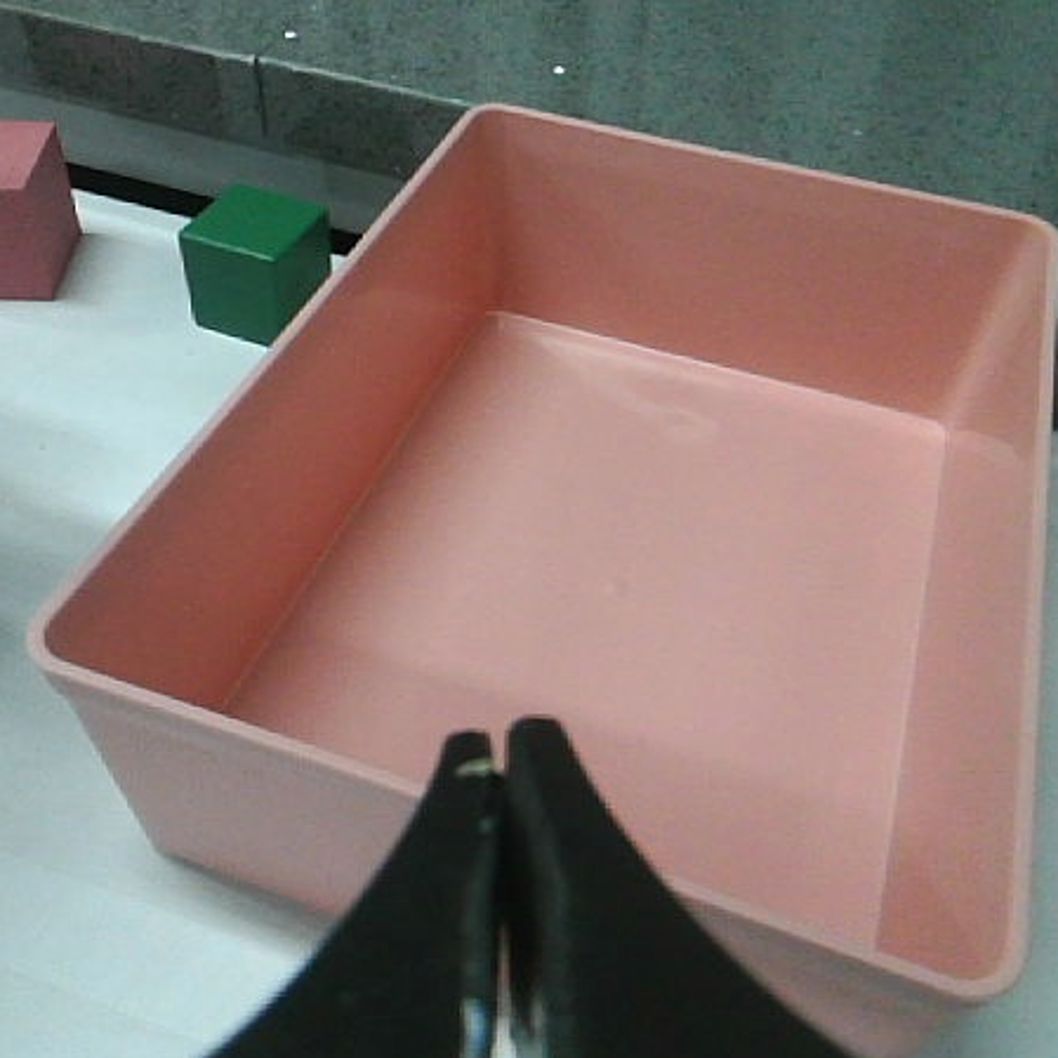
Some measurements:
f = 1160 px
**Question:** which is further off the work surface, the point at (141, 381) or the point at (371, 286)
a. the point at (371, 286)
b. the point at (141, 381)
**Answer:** a

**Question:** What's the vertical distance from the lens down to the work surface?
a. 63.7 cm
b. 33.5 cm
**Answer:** b

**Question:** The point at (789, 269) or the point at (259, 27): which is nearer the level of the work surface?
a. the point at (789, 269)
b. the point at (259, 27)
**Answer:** a

